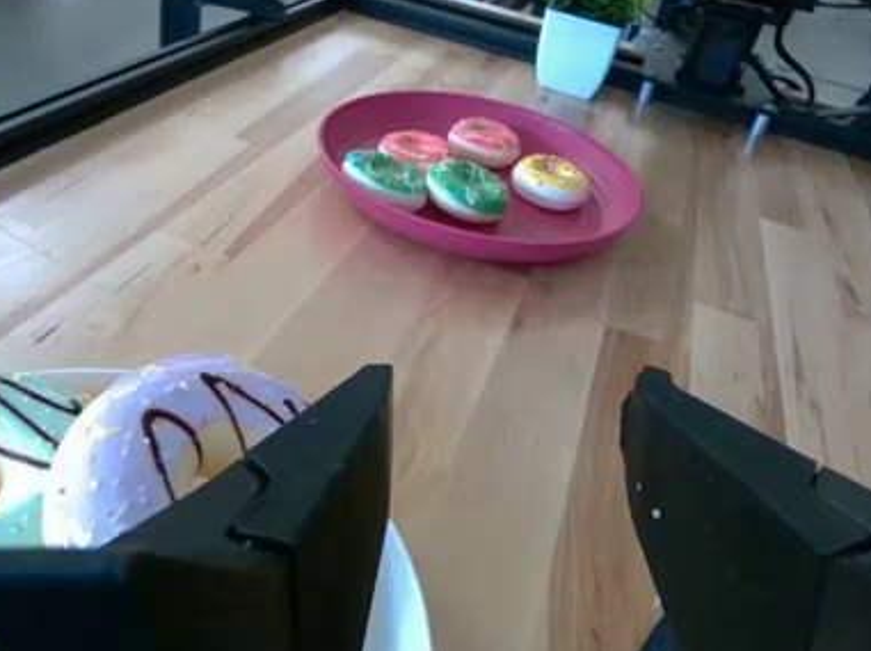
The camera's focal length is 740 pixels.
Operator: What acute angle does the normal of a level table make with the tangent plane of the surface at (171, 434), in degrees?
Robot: ~57°
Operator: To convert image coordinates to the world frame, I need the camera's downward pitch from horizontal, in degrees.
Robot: ~36°
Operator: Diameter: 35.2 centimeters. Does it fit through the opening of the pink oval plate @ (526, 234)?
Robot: nope
